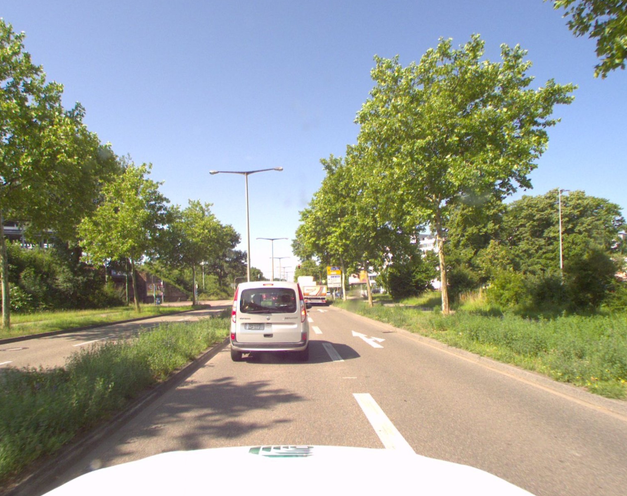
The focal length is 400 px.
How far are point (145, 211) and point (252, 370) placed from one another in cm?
2250

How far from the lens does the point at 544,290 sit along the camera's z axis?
889 inches

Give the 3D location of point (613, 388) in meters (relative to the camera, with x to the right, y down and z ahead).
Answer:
(3.88, 1.83, 5.46)

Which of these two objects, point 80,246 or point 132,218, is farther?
point 80,246

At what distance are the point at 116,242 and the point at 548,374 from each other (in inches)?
1028

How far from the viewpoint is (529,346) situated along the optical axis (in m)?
8.62

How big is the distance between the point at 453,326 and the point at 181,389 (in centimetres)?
980

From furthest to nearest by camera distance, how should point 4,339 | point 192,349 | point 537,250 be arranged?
point 537,250 → point 4,339 → point 192,349

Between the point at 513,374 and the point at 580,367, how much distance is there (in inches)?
41.7

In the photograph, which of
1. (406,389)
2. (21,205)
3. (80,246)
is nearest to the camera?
(406,389)

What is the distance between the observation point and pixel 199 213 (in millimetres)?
47326

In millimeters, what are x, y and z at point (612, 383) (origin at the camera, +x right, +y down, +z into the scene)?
(4057, 1848, 5746)

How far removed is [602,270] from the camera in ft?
62.3

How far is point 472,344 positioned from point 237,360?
555cm

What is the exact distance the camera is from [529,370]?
23.5 feet

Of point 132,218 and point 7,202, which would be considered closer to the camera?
point 7,202

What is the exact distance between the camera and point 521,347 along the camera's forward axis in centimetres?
871

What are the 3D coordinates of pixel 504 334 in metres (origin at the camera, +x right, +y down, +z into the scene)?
(4.25, 1.96, 9.34)

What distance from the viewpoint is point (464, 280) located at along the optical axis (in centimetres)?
3511

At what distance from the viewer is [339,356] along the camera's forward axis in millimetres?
9136

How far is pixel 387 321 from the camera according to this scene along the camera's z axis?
17.9 metres

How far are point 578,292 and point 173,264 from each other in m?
40.5

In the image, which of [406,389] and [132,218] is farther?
[132,218]
